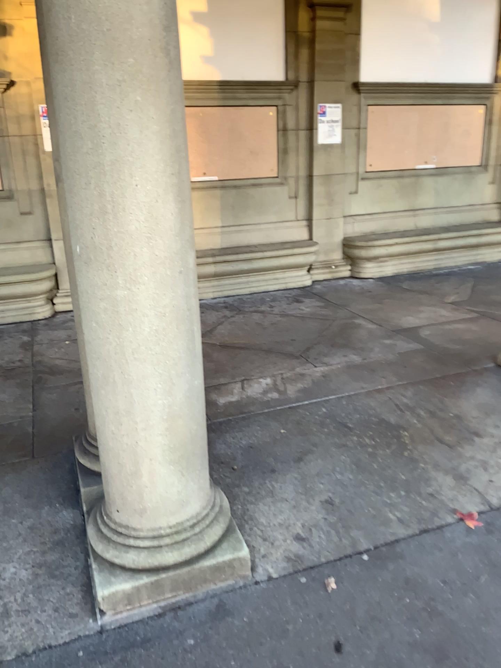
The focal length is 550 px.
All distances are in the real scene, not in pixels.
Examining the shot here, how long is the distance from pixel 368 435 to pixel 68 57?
238 centimetres

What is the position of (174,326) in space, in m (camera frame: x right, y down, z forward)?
(-0.25, 0.00, 1.87)

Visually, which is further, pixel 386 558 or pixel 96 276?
pixel 386 558

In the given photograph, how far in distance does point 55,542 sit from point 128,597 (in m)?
0.50

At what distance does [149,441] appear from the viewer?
191 cm

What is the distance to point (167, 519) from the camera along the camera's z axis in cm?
204

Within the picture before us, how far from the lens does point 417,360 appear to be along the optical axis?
4.11 m

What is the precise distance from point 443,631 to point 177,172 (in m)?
1.76

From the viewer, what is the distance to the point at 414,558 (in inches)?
86.5

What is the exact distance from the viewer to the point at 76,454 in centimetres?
271

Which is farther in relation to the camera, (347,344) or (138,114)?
(347,344)

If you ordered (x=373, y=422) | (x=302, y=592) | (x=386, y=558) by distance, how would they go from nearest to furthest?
(x=302, y=592), (x=386, y=558), (x=373, y=422)

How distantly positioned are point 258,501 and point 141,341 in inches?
45.4

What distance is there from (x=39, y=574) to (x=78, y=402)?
1.55m

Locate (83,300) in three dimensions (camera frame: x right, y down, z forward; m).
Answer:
(-0.54, -0.09, 1.81)

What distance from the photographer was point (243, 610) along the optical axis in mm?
1973

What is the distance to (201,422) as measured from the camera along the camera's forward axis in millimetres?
2037

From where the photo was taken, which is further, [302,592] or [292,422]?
[292,422]

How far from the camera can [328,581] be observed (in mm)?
2094

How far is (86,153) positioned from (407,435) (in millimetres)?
2287

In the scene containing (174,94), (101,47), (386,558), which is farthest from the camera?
(386,558)

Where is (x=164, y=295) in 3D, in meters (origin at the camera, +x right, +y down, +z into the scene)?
(-0.28, -0.10, 1.80)

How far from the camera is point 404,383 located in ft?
12.3
